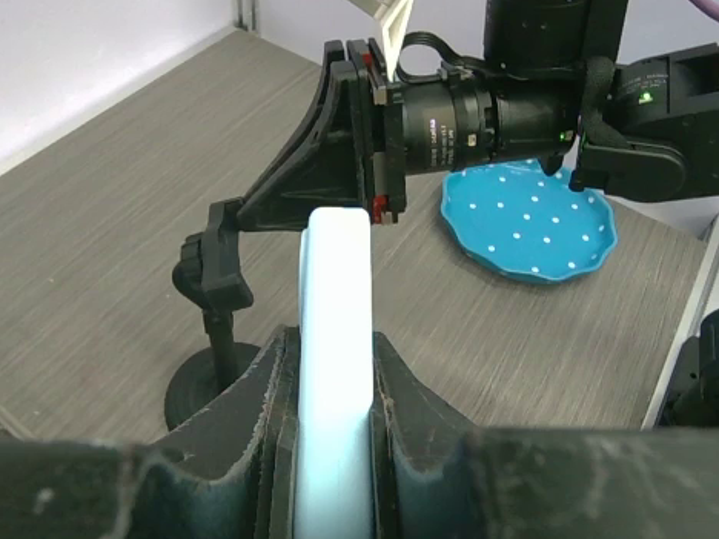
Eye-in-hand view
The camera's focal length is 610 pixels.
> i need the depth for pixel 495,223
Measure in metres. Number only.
0.677
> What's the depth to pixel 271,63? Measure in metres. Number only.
0.853
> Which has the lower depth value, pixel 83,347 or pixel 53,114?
pixel 83,347
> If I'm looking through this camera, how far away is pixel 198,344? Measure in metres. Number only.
0.556
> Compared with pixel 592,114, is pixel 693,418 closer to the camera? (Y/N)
N
